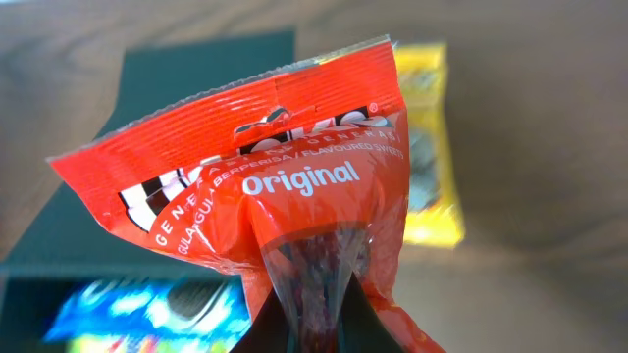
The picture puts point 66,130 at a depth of 349 millimeters.
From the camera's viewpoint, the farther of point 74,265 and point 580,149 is point 580,149.
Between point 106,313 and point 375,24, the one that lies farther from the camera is point 375,24.
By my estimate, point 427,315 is 245 millimeters from the camera.
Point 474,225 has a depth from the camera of 255 millimeters.
